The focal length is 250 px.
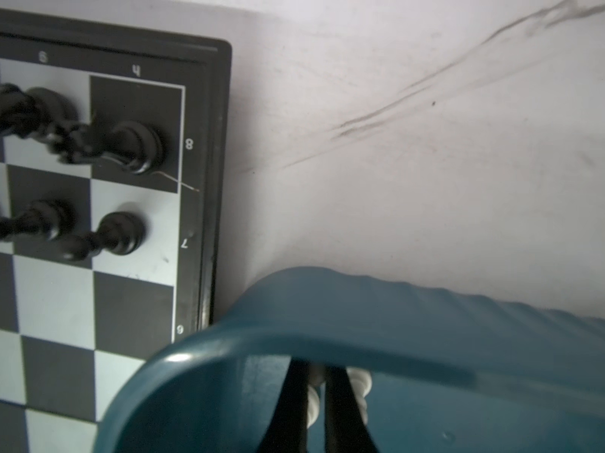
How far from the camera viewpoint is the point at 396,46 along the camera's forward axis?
94 mm

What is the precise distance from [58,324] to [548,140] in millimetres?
216

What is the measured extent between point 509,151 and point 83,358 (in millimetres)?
199

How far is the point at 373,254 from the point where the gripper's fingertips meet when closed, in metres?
0.05

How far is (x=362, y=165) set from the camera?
105mm

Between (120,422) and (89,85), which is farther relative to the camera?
(89,85)

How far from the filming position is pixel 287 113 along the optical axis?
10.5cm

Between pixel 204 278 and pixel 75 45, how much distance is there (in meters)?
0.09

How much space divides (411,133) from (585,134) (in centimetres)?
6.6

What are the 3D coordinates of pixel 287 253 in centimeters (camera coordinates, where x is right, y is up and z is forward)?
(-0.7, -1.1, 11.7)

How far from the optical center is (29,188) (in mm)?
105

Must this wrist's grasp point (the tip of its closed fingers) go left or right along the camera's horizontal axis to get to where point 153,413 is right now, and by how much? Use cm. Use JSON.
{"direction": "left", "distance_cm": 4.5}

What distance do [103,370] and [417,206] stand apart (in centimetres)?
15.4

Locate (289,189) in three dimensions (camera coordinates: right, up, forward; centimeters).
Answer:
(-0.5, 1.6, 11.1)

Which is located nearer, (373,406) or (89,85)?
(89,85)

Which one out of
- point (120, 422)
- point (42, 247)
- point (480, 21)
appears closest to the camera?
point (120, 422)

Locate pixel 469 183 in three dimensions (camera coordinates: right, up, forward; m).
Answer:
(0.069, 0.017, 0.101)

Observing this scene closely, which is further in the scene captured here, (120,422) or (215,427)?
(215,427)

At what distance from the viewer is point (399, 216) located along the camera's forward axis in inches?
4.23

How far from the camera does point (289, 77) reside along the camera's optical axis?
0.10 metres

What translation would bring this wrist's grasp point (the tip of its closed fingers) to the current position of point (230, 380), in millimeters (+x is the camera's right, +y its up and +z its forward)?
(-37, -23, 30)

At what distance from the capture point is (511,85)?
9.2 centimetres

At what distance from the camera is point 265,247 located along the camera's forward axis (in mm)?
118

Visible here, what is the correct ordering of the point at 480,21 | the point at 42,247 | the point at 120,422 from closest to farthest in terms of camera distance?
the point at 120,422 < the point at 480,21 < the point at 42,247

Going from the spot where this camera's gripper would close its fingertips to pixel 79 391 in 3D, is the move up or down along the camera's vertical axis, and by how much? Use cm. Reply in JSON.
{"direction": "down", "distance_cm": 2.5}

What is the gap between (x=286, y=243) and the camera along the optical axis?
0.12m

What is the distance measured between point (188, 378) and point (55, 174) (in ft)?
0.29
